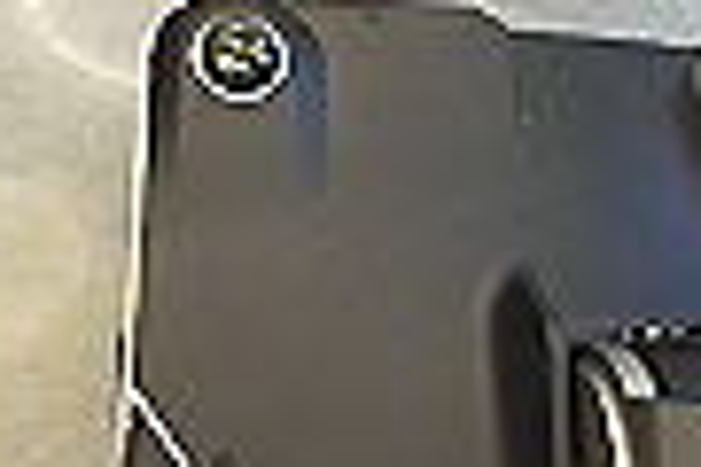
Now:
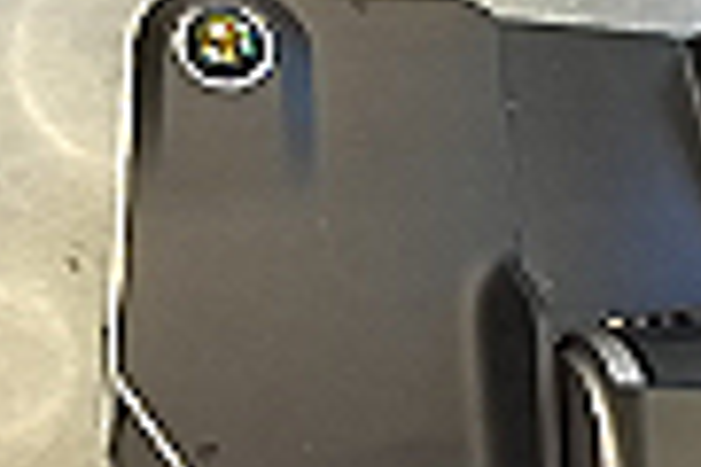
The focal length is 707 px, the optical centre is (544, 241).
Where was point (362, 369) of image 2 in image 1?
[375, 380]
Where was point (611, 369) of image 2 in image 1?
[626, 385]
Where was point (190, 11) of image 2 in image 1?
[205, 25]
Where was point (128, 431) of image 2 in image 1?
[143, 440]
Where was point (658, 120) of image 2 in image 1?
[667, 129]
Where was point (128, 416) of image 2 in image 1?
[144, 426]
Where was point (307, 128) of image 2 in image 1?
[321, 140]
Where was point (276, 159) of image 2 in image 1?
[290, 171]
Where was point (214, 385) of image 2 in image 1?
[230, 395]
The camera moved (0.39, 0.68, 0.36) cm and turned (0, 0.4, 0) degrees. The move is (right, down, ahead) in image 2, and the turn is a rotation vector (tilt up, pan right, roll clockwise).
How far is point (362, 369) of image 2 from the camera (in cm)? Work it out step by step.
Same point in image 1: (375, 380)
Lens distortion: small
Corrected for the turn = (375, 380) rotated by (0, -0.4, 0) degrees = (370, 380)
Disparity in y = 380 - 369 = 11 px
Pixels from centre = 380 - 241 = 139 px
Depth = (focal length × move down - pixels from centre × move ahead) / disparity = (707 × 0.68 - 139 × 0.36) / 11 = (480.76 - 50.04) / 11 = 430.72 / 11 = 39.2 cm
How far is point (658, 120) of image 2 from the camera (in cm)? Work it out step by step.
Same point in image 1: (667, 129)
Lens distortion: small
Corrected for the turn = (667, 129) rotated by (0, -0.4, 0) degrees = (662, 129)
Disparity in y = 129 - 120 = 9 px, too small to triangulate
Depth by eye ≈ 56.4 cm
